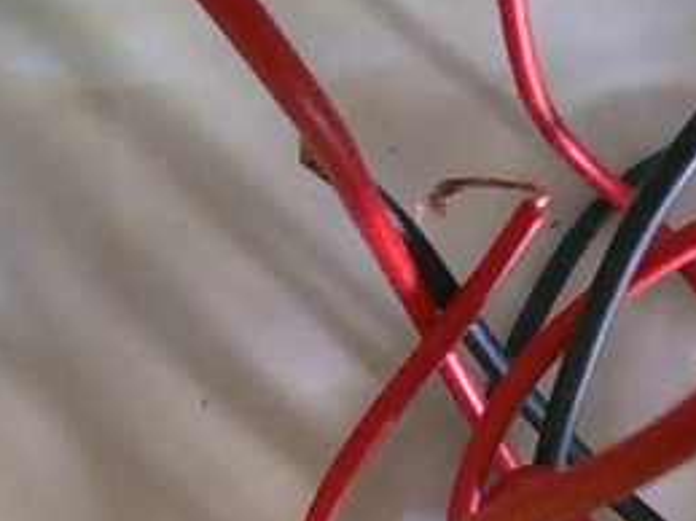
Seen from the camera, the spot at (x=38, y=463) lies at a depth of 0.119 metres.
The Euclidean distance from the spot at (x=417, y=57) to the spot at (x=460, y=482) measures 0.055 metres.
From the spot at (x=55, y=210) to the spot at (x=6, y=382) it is 0.020 metres.
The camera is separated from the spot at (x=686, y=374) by 0.143 metres.
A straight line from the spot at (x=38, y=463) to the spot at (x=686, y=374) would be 0.084 metres long.
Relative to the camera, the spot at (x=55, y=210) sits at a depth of 0.123 metres.
